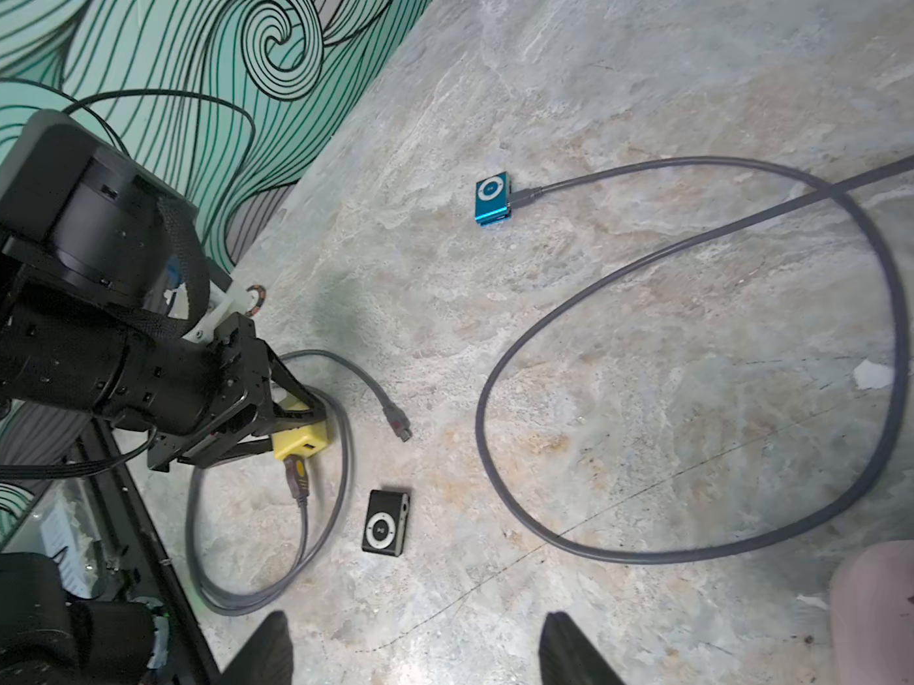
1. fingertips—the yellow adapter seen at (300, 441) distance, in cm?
Looks like 26.1 centimeters.
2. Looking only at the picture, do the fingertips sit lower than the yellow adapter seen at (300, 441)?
Yes.
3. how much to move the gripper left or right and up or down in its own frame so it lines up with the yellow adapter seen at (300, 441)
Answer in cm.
Move the gripper 8.7 centimeters to the left and 10.0 centimeters down.
